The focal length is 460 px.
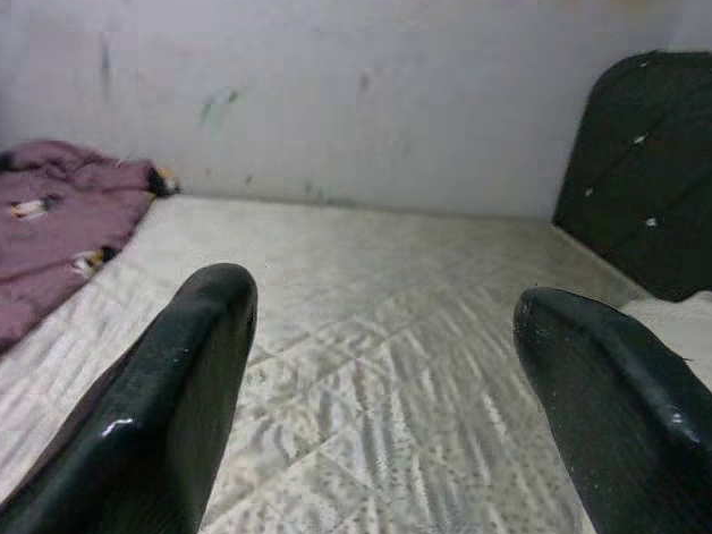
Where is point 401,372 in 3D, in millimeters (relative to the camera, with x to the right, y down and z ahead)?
(76, 177, 771)

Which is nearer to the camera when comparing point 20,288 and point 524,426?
point 524,426

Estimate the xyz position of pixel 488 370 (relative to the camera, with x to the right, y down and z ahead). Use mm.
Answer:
(231, 181, 807)

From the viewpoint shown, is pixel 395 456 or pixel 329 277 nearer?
pixel 395 456

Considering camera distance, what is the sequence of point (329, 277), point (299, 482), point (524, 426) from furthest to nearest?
point (329, 277), point (524, 426), point (299, 482)

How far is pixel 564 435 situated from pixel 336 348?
2.426ft

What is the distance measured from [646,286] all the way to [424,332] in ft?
2.234

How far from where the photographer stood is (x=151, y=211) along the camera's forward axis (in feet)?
4.222

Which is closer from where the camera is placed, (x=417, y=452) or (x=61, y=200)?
(x=417, y=452)

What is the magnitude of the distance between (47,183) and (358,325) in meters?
0.966

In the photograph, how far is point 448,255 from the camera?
125.2 centimetres

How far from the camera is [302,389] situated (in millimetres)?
705

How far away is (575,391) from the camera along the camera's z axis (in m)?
0.080

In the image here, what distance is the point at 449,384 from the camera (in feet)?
2.487

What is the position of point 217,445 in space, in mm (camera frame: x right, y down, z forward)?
(-24, 31, 80)

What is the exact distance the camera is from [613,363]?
0.069m

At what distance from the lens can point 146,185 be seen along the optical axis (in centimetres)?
131.8

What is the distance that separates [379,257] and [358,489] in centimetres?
69.9

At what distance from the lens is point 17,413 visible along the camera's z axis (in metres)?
0.608

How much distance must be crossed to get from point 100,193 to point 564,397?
1.402 meters

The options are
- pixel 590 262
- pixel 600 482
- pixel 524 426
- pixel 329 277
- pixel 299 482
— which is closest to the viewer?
pixel 600 482

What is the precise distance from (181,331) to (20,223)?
1226mm

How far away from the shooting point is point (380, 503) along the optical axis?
1.784 feet
